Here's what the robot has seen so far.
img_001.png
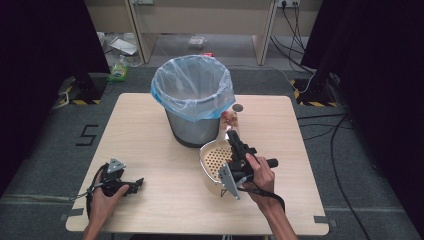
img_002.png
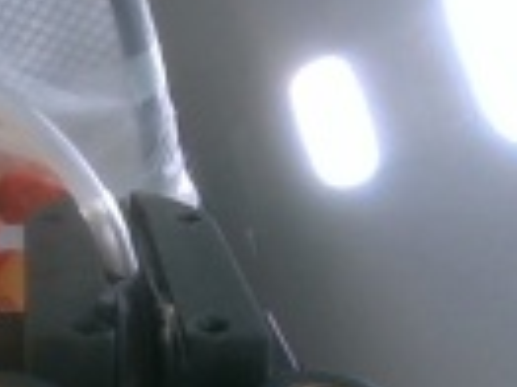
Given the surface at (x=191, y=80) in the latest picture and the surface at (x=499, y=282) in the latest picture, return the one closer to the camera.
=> the surface at (x=499, y=282) in the latest picture
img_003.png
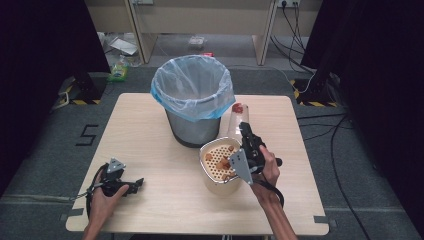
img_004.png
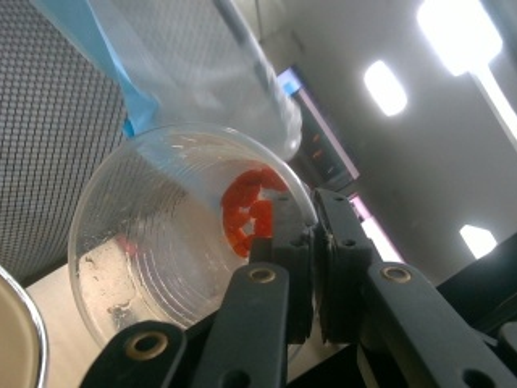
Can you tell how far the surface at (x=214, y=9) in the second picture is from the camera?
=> 3.09 meters
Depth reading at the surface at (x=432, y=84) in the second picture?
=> 2.59 meters
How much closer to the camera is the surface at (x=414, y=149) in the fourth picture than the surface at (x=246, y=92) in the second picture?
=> 0.43 meters
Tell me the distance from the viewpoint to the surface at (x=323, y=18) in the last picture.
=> 2.64 meters
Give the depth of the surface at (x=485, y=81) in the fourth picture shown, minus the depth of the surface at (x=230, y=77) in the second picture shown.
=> -1.07 meters
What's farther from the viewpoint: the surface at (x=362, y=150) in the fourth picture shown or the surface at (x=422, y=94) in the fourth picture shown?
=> the surface at (x=362, y=150) in the fourth picture shown
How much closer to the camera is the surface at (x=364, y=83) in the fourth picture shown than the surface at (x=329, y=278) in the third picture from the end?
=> 0.42 meters
